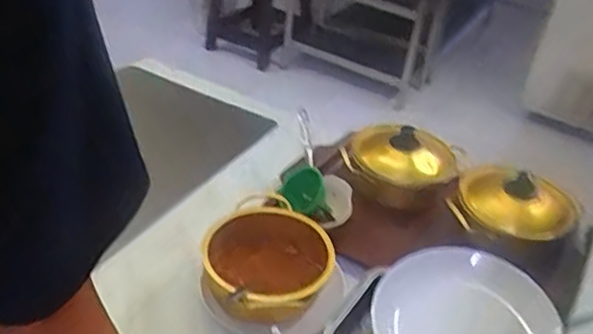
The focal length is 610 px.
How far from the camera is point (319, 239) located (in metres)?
0.845

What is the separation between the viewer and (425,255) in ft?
2.708

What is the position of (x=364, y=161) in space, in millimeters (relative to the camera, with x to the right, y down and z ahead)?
(113, -9, 1000)

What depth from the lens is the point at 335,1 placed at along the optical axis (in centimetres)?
287.4

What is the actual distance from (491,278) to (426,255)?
0.089 meters

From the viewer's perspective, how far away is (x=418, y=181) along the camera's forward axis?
97.1 cm

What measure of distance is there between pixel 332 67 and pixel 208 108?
0.924 meters

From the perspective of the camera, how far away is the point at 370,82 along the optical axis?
277.9 centimetres

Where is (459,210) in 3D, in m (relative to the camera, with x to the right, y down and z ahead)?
(0.245, 0.065, 0.909)

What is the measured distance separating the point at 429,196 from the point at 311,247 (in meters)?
0.219

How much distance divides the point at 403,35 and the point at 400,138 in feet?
5.760

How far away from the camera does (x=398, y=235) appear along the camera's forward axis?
93.2cm

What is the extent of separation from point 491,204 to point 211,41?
84.16 inches

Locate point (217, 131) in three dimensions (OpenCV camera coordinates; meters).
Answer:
(-0.266, -0.119, 2.059)

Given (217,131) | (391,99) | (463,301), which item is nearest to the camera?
(463,301)

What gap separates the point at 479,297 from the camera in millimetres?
775

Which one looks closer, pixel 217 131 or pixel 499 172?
pixel 499 172

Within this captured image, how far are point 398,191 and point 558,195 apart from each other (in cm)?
24.6

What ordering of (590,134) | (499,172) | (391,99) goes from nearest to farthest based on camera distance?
(499,172)
(590,134)
(391,99)

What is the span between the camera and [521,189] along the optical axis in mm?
931

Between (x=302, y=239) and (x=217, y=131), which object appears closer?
(x=302, y=239)

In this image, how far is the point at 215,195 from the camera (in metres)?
0.992
